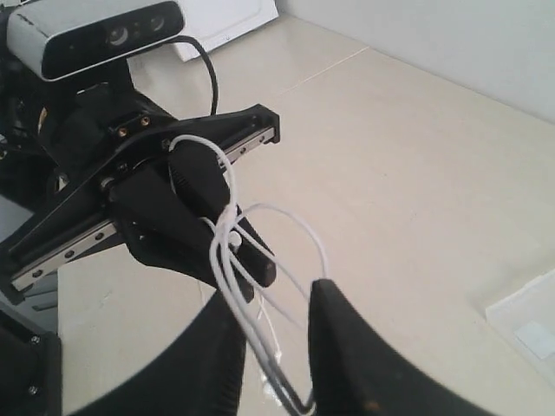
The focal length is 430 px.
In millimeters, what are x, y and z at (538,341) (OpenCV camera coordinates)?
(234, 133, 385)

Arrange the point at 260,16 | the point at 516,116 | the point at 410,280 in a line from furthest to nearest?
the point at 260,16 → the point at 516,116 → the point at 410,280

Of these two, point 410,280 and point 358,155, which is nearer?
point 410,280

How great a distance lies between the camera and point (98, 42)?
0.622 feet

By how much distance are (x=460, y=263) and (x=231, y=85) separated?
0.67 metres

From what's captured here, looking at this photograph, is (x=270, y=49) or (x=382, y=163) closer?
(x=382, y=163)

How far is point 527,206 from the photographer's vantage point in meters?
0.49

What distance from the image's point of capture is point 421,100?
697mm

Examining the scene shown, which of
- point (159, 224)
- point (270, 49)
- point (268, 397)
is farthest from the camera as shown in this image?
point (270, 49)

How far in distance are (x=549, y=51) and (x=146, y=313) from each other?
0.59 metres

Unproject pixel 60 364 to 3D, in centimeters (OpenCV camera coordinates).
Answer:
(-26.4, 21.1, 52.7)

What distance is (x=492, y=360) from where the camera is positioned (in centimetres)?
38.2

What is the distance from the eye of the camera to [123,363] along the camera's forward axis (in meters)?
0.50

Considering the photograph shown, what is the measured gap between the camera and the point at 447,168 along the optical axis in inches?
22.41

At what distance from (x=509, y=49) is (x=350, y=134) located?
0.24m

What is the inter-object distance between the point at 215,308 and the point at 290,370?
37.2 cm

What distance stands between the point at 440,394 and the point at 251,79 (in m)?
0.94

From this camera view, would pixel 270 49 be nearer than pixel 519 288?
No

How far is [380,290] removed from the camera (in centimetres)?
46.7

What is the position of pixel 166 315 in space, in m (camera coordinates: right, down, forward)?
(-0.137, 0.155, 0.538)

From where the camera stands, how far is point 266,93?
35.03 inches

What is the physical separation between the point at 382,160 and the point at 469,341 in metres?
0.29

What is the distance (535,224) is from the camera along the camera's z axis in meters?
0.47
